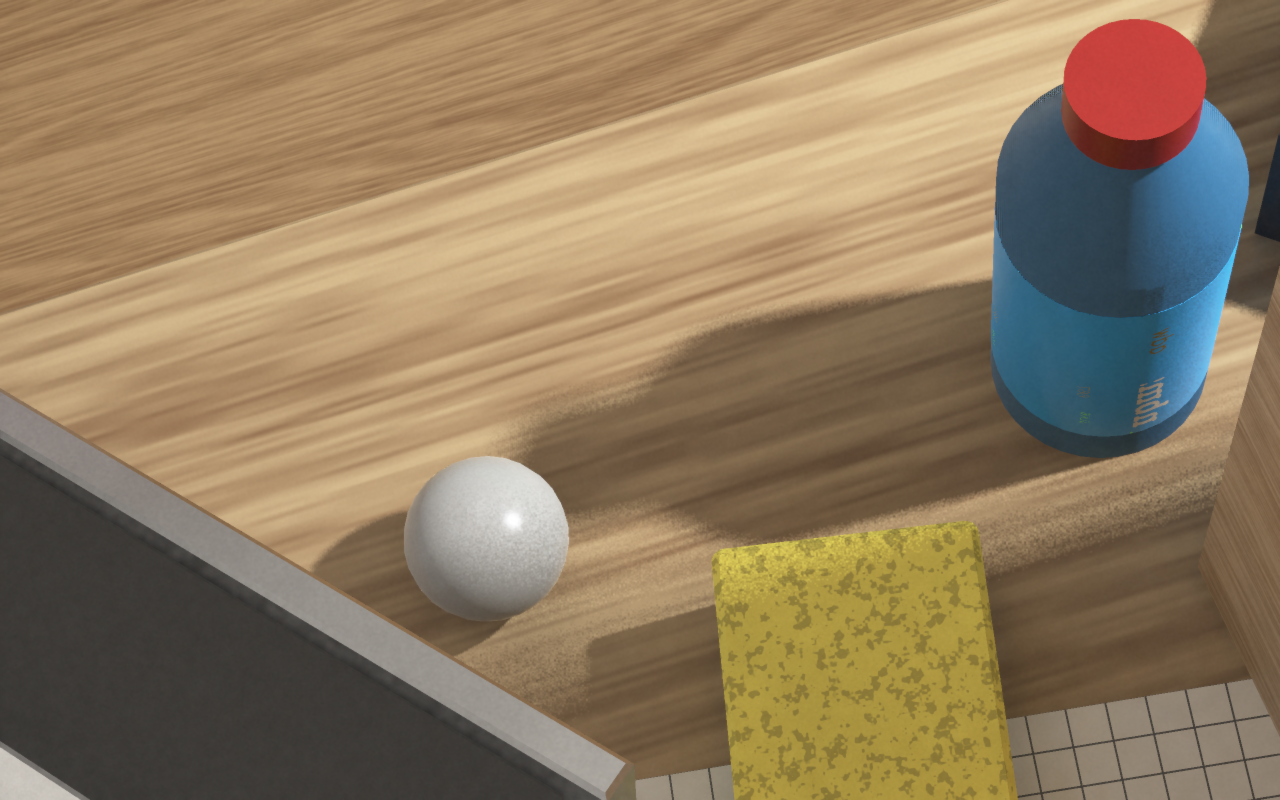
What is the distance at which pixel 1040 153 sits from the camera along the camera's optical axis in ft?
1.770

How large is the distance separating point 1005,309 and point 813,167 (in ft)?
0.348

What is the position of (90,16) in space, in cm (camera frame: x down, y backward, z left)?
(-26.3, -164.7, 37.7)

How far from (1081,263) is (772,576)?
111 millimetres

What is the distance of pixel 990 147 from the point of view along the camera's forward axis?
675 millimetres

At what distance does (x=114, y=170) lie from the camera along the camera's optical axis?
5.233 ft

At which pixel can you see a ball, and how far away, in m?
[486,538], 0.602 m

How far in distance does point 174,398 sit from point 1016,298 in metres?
0.243

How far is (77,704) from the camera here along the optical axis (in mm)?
538

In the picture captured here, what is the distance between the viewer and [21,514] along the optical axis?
450 mm

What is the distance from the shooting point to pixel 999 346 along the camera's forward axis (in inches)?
24.30

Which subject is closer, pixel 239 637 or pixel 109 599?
pixel 239 637

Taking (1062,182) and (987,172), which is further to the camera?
(987,172)

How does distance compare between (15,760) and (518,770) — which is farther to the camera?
(15,760)

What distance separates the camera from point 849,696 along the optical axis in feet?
1.888

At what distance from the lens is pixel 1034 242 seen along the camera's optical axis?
1.793 ft

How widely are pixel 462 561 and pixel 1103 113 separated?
198 mm

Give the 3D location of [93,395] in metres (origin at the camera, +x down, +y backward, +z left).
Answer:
(-0.001, -0.678, 0.154)
